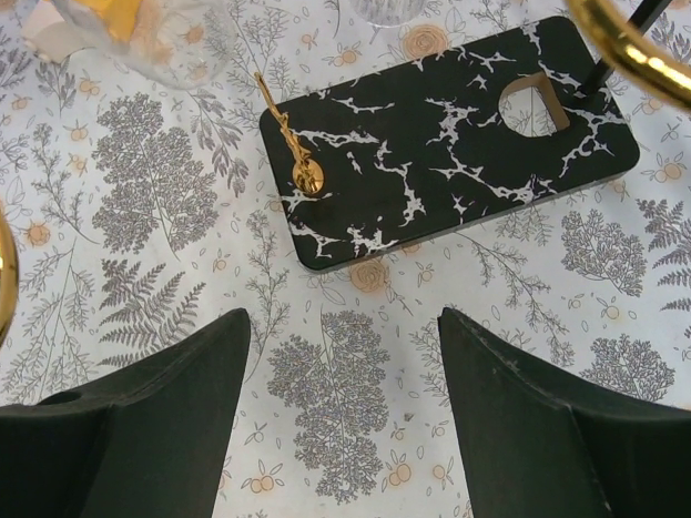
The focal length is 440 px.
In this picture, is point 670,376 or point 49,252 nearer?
point 670,376

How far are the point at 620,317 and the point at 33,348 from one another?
44.4cm

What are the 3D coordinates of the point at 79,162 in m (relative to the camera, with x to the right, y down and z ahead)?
(-0.229, -0.083, 0.373)

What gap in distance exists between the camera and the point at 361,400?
0.310 meters

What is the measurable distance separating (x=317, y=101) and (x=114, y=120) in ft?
0.600

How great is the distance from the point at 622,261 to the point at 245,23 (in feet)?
1.215

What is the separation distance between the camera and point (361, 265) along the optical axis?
332mm

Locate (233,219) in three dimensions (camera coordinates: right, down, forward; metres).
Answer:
(-0.090, -0.032, 0.349)

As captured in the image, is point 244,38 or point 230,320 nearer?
point 230,320

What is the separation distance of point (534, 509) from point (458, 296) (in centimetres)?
25.2

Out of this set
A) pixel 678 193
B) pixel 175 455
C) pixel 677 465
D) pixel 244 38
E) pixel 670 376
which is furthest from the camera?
pixel 244 38

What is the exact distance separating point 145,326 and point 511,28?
0.388m

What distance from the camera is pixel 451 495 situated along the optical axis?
29.2 centimetres

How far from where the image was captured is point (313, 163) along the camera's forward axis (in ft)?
1.076

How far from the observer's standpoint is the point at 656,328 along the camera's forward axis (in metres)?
0.305

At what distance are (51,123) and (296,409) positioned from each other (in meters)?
0.329

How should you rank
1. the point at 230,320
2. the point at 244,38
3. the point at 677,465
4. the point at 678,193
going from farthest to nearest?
the point at 244,38
the point at 678,193
the point at 230,320
the point at 677,465

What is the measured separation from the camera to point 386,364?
1.032 ft

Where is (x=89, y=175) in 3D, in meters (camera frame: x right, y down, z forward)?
(-0.218, -0.071, 0.369)

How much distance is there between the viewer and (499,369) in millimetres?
91

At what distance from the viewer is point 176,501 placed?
0.088m

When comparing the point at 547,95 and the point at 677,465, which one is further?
the point at 547,95

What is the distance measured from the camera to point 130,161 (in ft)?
1.211
